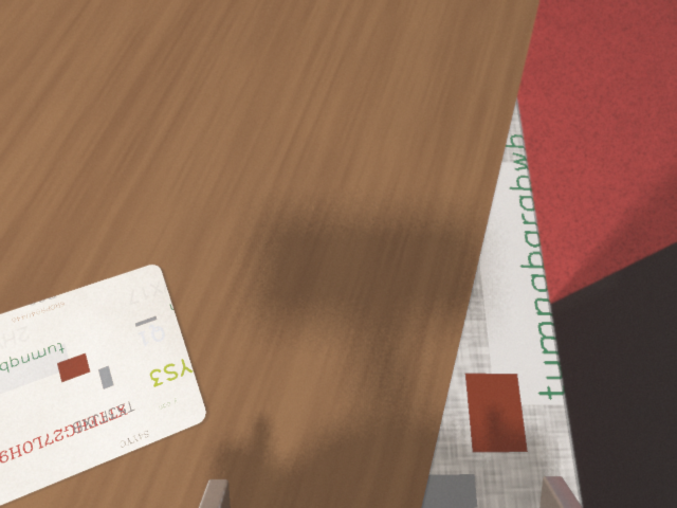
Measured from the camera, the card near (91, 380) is 15.0 cm away.
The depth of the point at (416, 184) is 18.8 cm.
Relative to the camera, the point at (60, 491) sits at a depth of 14.0 cm.
